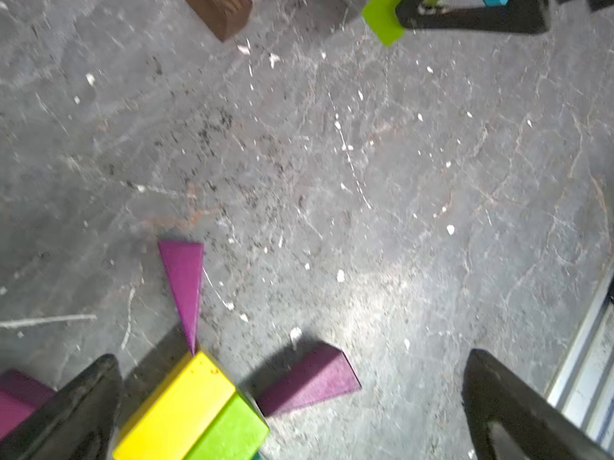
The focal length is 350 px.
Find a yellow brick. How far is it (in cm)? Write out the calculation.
Position in the image: (164, 427)
Opposite edges: (146, 401), (196, 439)
Size in pixels = √((196 - 146)² + (439 - 401)²) = 63 px
Actual size ≈ 3.3 cm
Depth = focal length · actual size / size in pixels = 350 · 3.3 / 63 = 18.3 cm
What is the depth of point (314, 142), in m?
0.275
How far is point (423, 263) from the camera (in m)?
0.283
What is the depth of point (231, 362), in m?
0.223
